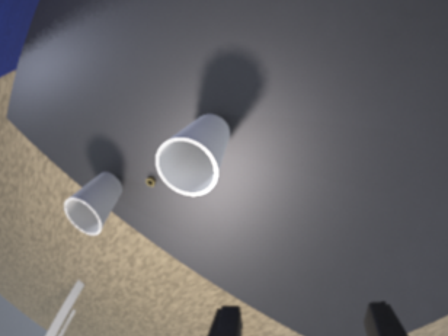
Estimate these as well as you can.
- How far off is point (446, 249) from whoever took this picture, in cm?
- 43.8 centimeters
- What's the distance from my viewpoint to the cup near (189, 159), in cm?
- 42.9 centimeters
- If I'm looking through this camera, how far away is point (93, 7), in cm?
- 39.2 centimeters
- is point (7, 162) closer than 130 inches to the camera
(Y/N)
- Y
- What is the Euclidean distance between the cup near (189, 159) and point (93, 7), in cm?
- 27.6 centimeters
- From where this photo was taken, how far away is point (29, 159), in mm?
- 1550 millimeters
